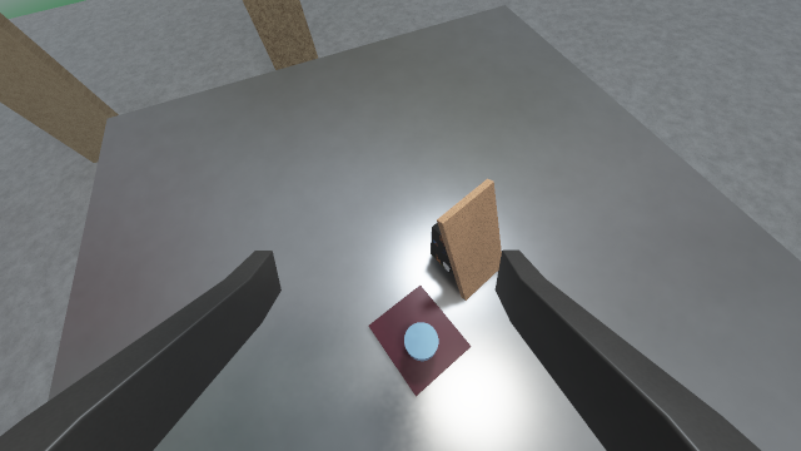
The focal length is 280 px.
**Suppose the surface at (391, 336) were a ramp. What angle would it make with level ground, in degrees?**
0 deg

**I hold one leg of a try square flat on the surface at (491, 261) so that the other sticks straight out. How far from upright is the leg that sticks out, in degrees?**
68 deg

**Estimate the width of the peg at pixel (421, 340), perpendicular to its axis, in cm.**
4.6 centimeters

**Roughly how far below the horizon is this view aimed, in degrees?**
61 deg

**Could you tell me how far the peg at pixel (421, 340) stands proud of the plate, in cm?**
5.3 centimeters

